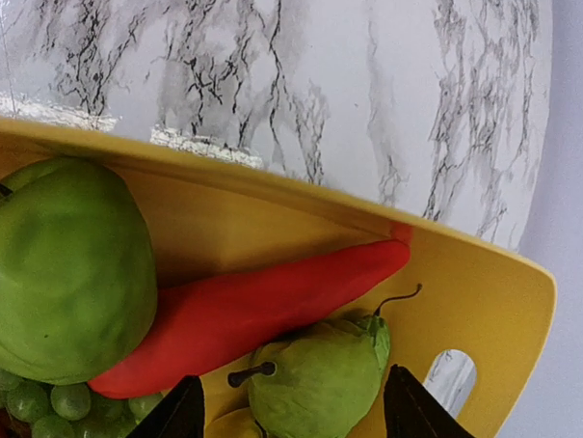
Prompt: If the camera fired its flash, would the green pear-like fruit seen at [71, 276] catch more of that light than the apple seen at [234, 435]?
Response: yes

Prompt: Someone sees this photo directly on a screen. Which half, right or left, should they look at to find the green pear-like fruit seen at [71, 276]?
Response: left

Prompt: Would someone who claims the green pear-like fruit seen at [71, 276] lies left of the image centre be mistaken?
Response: no

